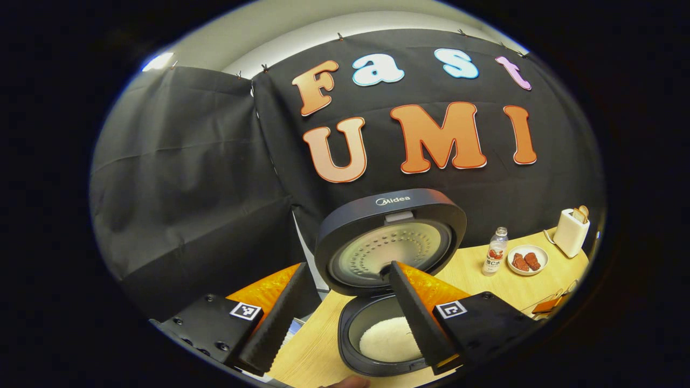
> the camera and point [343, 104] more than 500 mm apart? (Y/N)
Y.
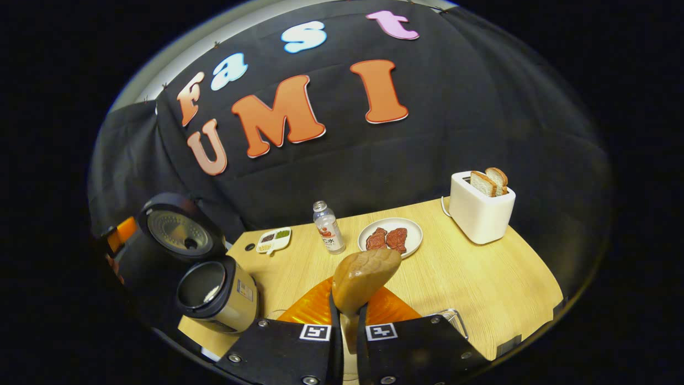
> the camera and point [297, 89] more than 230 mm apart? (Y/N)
Y.
